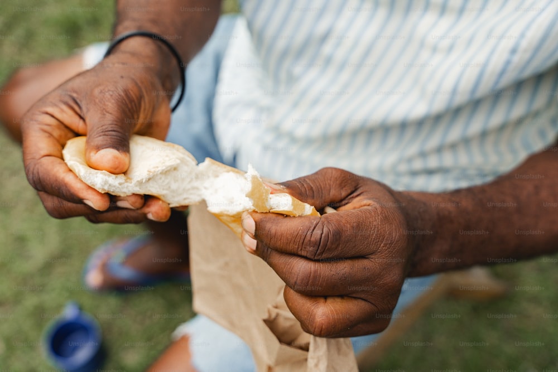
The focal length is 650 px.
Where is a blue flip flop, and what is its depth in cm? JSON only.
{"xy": [125, 271], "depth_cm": 68.9}
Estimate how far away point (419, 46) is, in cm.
46.0
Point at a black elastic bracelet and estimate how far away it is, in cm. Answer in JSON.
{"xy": [168, 46], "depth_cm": 47.4}
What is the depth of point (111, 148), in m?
0.391
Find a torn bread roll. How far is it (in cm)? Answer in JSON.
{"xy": [184, 182], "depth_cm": 41.2}
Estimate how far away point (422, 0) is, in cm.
44.9
